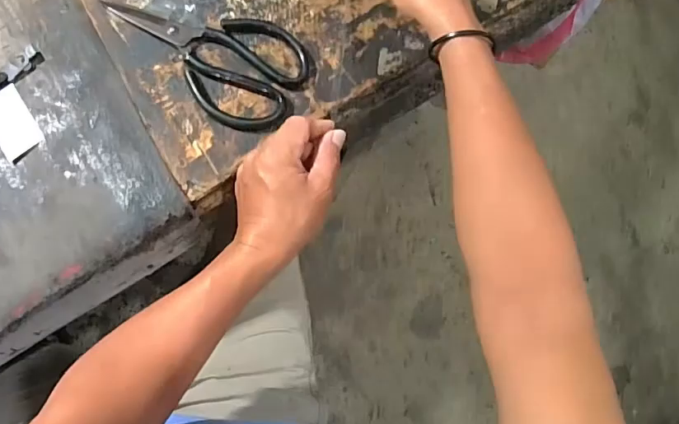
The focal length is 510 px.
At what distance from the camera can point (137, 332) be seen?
0.321 meters

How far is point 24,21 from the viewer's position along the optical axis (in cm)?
42.3

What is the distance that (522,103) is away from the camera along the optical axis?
150.2 cm

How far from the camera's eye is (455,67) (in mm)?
375

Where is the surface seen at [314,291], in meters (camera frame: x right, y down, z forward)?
(-0.059, 0.190, 1.212)

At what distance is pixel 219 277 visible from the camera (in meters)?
0.355

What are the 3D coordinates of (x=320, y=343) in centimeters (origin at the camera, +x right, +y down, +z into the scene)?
(-4.1, 31.9, 120.3)

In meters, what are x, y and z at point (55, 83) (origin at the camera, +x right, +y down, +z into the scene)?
(-0.268, -0.128, 0.421)

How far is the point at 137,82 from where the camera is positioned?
439mm

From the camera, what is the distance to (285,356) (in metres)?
0.542

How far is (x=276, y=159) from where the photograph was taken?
378mm

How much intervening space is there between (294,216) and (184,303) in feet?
0.339

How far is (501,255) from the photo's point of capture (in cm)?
33.5
